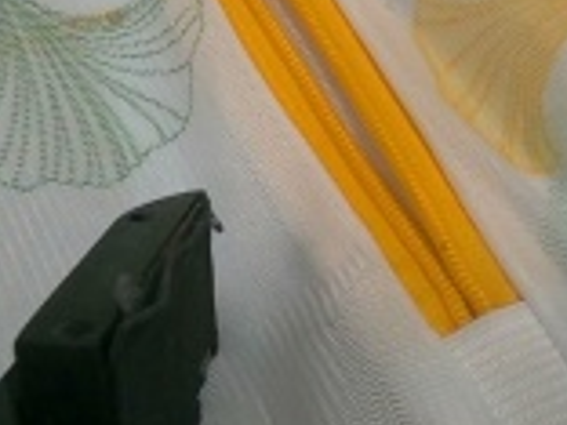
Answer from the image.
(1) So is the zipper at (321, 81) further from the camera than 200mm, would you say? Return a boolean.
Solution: false
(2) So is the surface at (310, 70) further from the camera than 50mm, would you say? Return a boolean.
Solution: true
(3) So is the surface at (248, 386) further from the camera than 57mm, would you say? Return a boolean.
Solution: true
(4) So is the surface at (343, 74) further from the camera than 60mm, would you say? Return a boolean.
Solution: true
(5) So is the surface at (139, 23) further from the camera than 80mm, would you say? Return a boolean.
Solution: true
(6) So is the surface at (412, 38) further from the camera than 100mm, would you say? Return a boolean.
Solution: true
